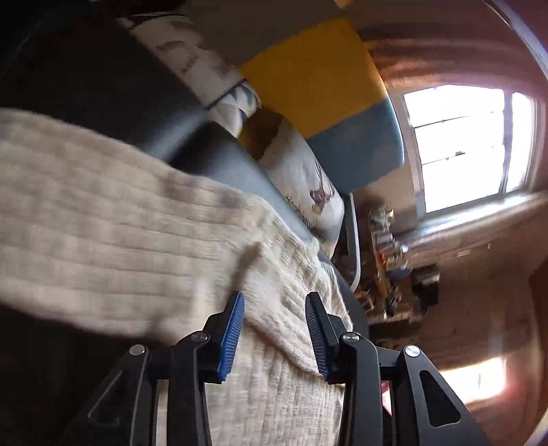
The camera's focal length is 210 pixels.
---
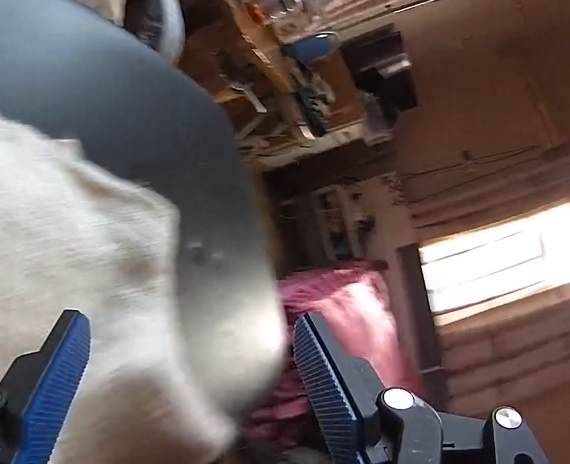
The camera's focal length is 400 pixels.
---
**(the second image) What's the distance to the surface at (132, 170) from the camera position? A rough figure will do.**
420 millimetres

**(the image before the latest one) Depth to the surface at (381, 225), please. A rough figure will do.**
1253 millimetres

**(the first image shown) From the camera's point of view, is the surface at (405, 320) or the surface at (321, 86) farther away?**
the surface at (405, 320)

